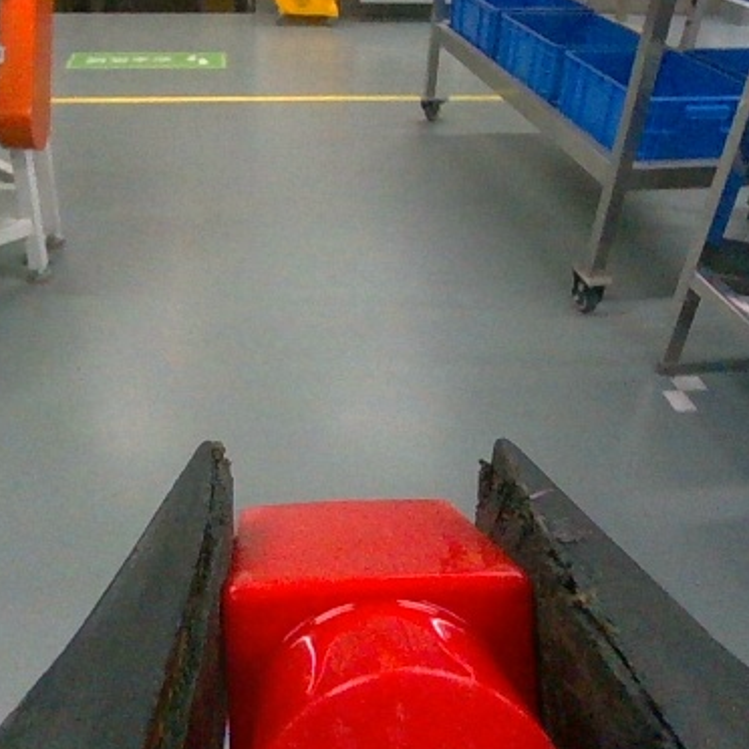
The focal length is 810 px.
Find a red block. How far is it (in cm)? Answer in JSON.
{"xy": [381, 639], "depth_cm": 7.4}
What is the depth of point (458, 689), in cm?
6.8
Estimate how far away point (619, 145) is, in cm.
184.3
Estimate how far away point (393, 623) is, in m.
0.077
